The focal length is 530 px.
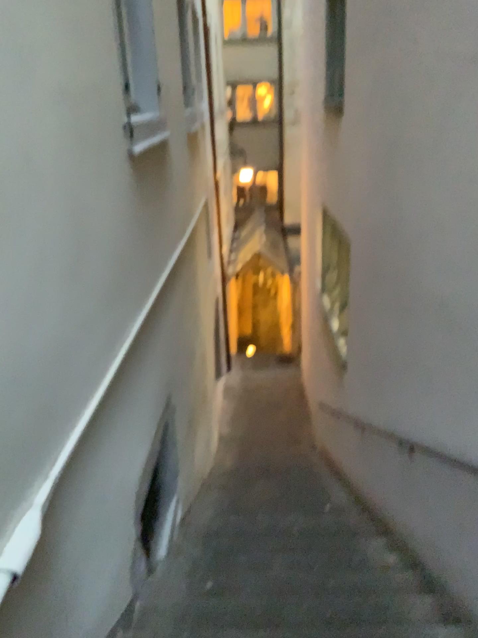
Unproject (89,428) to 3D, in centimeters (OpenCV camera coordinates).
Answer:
(-62, 49, 222)

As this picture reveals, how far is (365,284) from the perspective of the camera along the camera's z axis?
14.3 ft

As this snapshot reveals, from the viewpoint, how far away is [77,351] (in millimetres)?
2094

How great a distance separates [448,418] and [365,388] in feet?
6.01

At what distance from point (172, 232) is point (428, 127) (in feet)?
7.17

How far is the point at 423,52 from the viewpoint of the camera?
273 cm

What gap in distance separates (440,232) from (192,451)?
3.29 m

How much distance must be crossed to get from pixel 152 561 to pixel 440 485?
201 cm

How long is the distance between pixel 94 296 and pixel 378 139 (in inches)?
96.9

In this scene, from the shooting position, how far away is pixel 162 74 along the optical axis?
14.5 feet

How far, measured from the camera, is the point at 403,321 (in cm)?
324

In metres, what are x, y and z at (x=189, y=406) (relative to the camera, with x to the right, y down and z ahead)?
(-0.44, 0.86, 4.82)

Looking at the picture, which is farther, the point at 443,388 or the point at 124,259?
the point at 124,259

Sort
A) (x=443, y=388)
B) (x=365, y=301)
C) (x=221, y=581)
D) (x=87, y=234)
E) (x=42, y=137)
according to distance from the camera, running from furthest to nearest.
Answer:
(x=365, y=301)
(x=221, y=581)
(x=443, y=388)
(x=87, y=234)
(x=42, y=137)

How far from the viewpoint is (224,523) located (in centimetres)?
437

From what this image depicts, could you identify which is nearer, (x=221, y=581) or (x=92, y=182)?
(x=92, y=182)

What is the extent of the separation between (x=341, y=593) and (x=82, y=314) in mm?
2125

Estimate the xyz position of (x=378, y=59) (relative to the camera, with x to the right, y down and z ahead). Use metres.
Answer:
(0.99, -1.77, 3.70)

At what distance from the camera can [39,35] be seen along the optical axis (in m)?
1.77

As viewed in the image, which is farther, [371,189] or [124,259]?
[371,189]

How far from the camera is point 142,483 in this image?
3264 mm

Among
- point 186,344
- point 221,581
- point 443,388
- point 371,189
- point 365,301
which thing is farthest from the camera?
point 186,344

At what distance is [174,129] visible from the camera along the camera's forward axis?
15.5 feet
